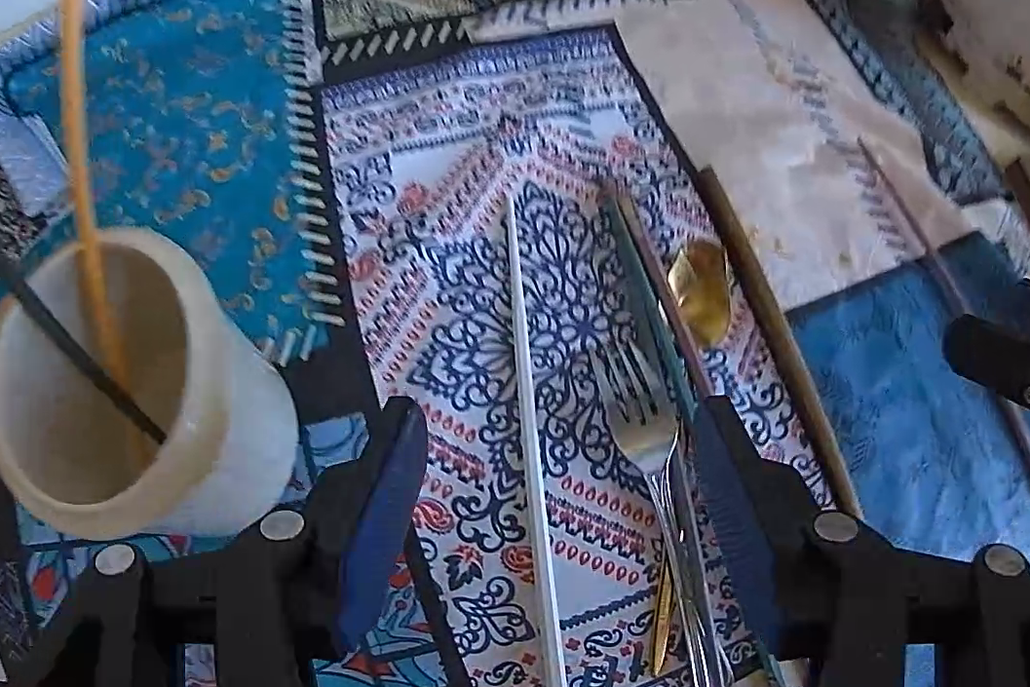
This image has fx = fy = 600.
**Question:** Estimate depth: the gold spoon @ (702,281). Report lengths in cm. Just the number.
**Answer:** 25.2

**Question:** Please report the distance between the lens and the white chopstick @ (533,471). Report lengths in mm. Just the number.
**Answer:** 215

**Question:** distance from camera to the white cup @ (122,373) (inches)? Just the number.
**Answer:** 6.0

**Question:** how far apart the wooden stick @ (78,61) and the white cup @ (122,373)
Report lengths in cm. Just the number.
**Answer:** 9.8

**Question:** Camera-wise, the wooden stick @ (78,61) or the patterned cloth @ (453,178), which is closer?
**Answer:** wooden stick

